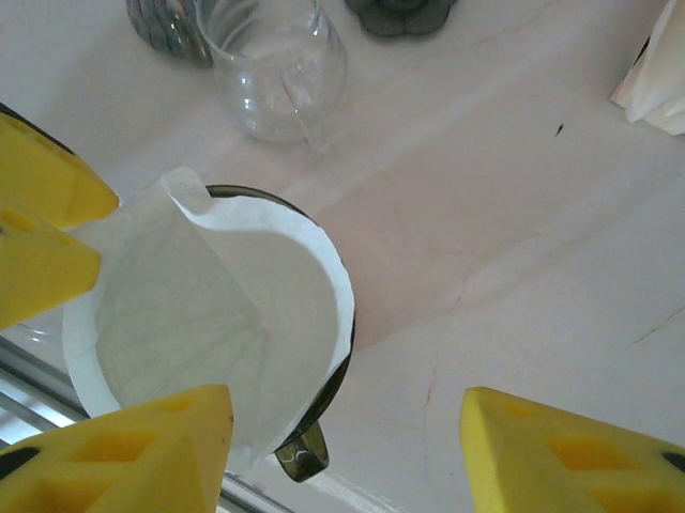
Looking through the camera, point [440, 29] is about 35 centimeters away.
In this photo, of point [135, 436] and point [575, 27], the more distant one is point [575, 27].
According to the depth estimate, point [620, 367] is 30 centimeters from the camera.
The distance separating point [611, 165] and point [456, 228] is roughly 13 centimeters.
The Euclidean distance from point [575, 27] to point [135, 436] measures 41 centimeters.
